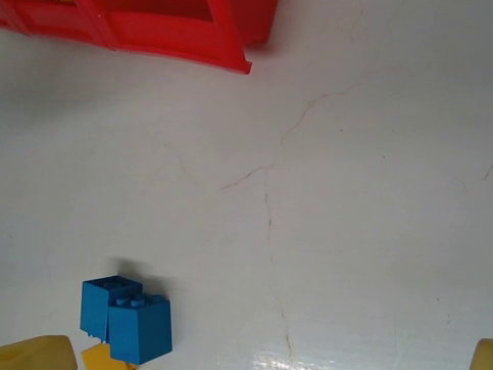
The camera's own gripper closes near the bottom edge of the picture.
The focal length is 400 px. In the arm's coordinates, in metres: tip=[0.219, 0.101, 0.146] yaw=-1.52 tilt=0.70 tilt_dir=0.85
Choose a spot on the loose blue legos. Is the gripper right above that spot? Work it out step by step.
Loose blue legos: at (127, 321)
Going straight down, the gripper lands at: (404, 277)
Error right in the image ~ -0.181 m
Error up in the image ~ -0.044 m
Image right, in the arm's axes = (cos(yaw), sin(yaw)) = (cos(-1.52), sin(-1.52)) = (0.051, -0.999)
Image up, in the arm's axes = (-sin(yaw), cos(yaw)) = (0.999, 0.051)
Move = error right * image right + error up * image up = -0.181 * (0.051, -0.999) + (-0.044) * (0.999, 0.051) = (-0.053, 0.179) m
New position = tip + move = (0.219, 0.101) + (-0.053, 0.179) = (0.166, 0.280) m
Distance to move = sqrt((-0.053)**2 + 0.179**2) = 0.187 m
Lined up (within 0.02 m)? 0.187 >= 0.02, so no
